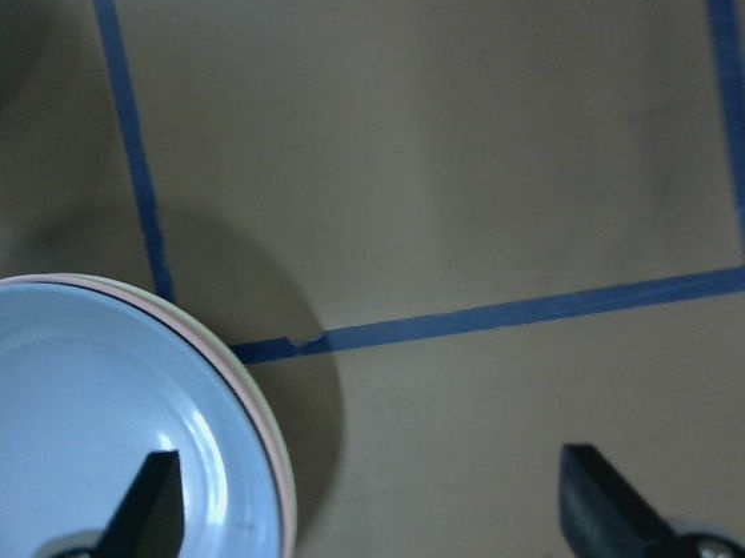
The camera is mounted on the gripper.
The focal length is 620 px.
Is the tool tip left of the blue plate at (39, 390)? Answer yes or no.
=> no
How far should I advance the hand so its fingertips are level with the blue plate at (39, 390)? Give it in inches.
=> 5.3 in
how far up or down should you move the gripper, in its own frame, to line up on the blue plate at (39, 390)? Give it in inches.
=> down 1.1 in
